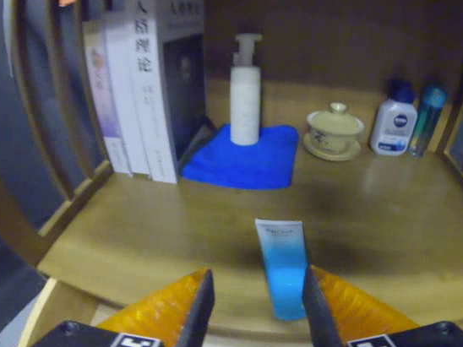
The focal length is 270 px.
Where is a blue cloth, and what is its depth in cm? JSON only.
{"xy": [233, 166], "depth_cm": 33.5}
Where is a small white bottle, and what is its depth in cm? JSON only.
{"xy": [394, 120], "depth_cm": 36.7}
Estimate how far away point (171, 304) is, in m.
0.100
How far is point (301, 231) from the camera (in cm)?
26.3
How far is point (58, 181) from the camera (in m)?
0.239
